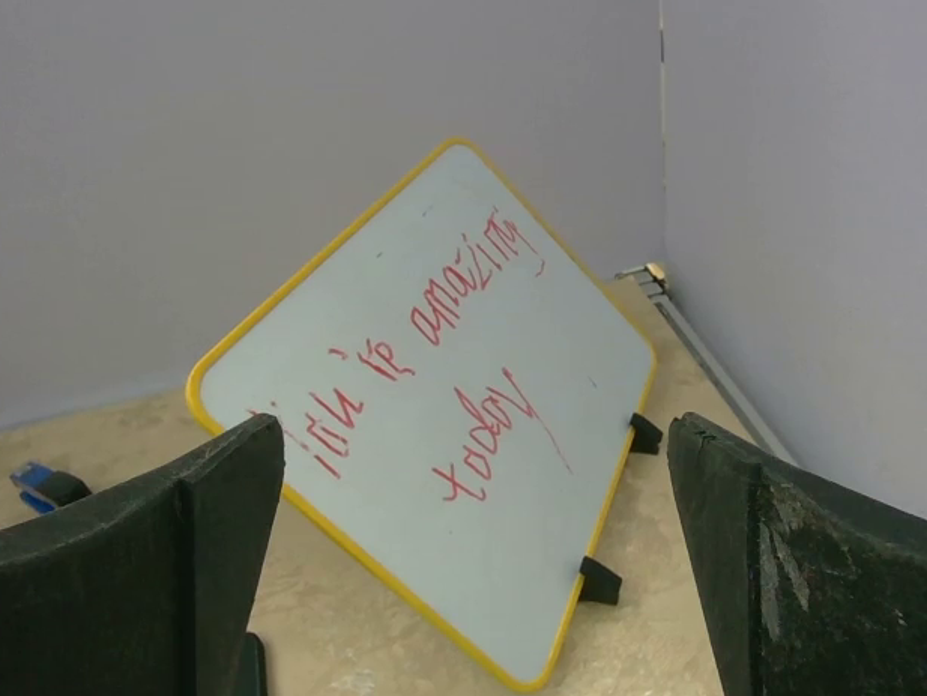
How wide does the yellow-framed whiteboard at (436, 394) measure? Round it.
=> Approximately 0.28 meters
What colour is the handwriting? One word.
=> Red
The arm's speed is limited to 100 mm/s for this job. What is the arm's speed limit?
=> The arm's speed limit is 100 mm/s.
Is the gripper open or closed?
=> It is open
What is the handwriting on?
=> On the whiteboard
